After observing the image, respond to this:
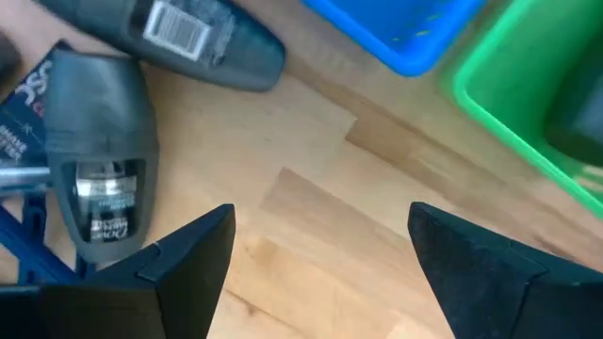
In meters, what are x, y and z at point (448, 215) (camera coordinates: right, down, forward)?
(0.045, 0.014, 0.093)

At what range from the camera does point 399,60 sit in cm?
10.3

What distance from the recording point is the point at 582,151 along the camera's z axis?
131 mm

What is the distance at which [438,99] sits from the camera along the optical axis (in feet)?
0.528

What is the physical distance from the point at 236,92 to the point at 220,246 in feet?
0.321

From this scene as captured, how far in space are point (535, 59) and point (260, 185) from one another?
15.7 centimetres

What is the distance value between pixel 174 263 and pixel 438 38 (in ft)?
0.347

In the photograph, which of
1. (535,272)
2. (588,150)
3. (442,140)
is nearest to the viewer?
(535,272)

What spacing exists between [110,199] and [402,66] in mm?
141

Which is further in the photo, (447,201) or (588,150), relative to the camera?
(447,201)

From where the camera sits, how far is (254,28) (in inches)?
5.47

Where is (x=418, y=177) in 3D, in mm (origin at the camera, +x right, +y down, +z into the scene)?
(66, 5, 171)

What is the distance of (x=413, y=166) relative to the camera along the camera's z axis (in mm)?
170

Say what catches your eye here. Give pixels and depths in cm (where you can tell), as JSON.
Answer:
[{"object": "grey oval container", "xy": [99, 161], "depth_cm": 13.4}, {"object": "green tray", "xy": [513, 89], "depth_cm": 15.6}, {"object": "barcode sticker", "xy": [184, 38], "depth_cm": 12.9}, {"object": "blue tray", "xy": [414, 34]}]

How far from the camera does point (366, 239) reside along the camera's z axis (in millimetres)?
181

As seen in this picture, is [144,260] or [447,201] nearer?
[144,260]

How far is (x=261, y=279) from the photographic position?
0.189 m

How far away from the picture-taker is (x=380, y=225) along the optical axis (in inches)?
7.03
